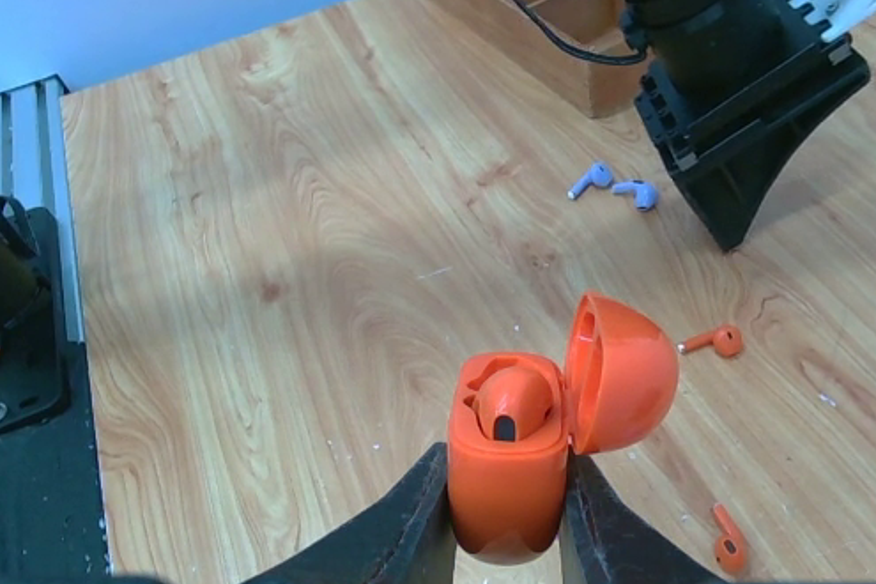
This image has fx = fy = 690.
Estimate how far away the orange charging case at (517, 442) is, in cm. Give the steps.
Real size ≈ 4.7 cm
Endpoints: (451, 516), (636, 311)
Size in the image = √((636 - 451)² + (516 - 311)²) = 276 px
Depth = focal length · real size / size in the image = 690 · 4.7 / 276 = 11.8 cm
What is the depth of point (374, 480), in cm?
34.5
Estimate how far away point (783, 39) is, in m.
0.313
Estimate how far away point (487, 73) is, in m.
0.551
